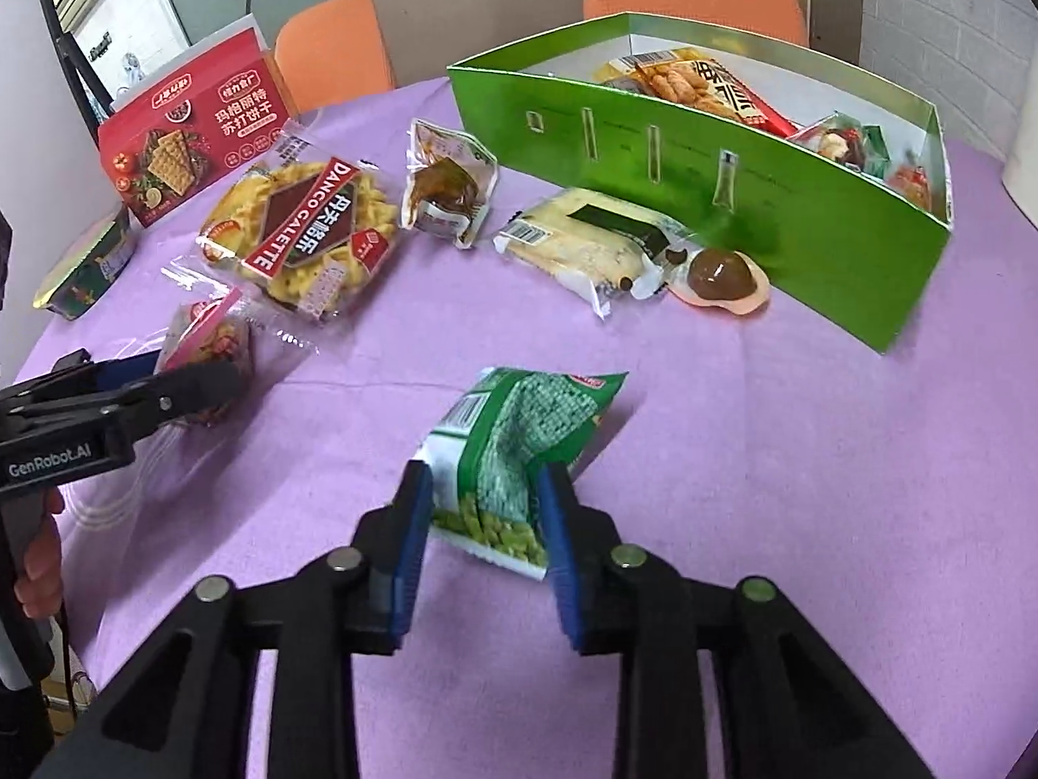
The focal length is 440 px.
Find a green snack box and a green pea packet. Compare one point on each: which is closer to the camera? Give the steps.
Green snack box: at (113, 233), depth ≈ 32.6 cm
Green pea packet: at (521, 420), depth ≈ 12.2 cm
Comparison: 12.2 < 32.6
Closer: green pea packet
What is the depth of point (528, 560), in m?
0.112
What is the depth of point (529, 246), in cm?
19.3
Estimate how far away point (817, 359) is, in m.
0.137
